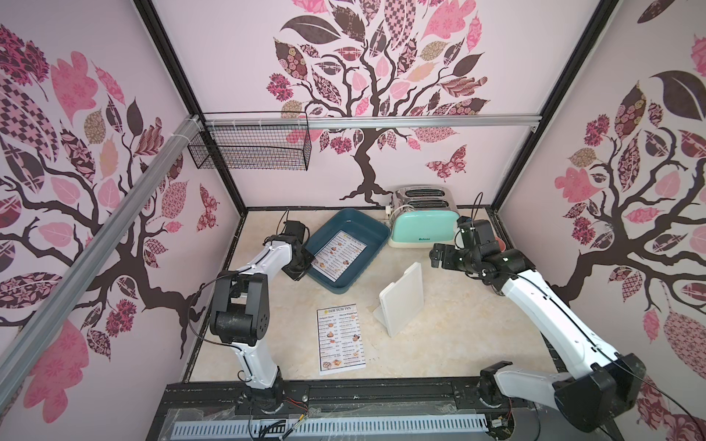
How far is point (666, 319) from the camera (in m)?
0.59
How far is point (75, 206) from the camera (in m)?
0.53
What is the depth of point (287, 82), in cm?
85.8
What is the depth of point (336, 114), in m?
0.94
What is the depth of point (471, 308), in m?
0.93
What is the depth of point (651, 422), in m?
0.63
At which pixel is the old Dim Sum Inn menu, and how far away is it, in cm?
(339, 335), 87.1 cm
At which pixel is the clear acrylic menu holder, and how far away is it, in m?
(401, 301), 0.755 m
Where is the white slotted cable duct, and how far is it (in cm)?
(480, 422), 71.9 cm
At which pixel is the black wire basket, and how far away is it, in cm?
(249, 142), 96.7 cm
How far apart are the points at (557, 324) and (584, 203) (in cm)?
54.6
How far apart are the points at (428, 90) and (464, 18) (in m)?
0.20
